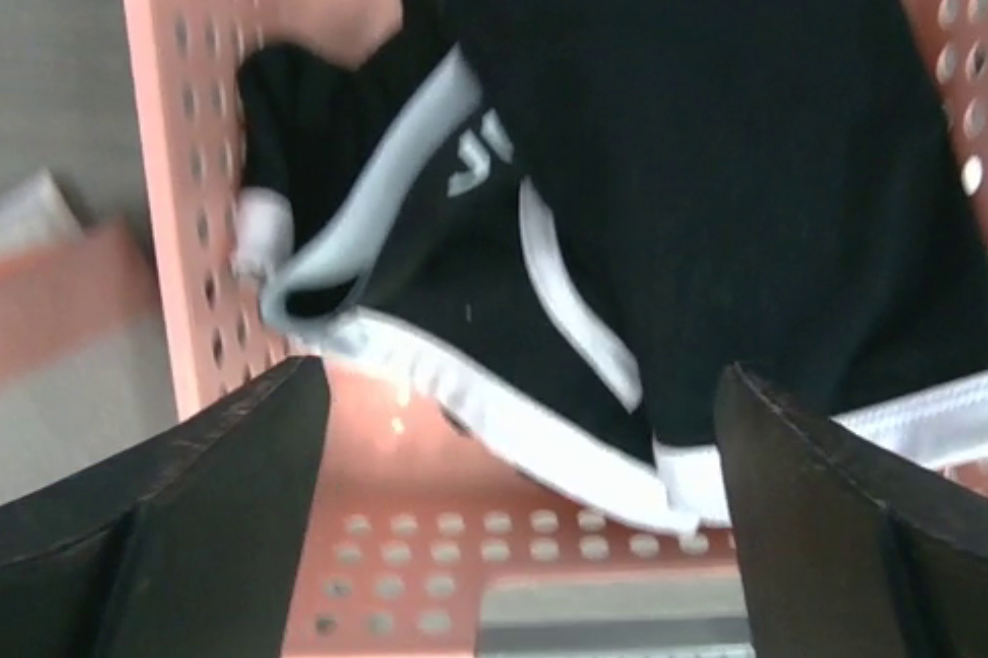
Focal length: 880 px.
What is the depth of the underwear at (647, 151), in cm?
22.8
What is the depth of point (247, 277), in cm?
22.4
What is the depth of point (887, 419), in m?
0.212
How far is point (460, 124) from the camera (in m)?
0.217
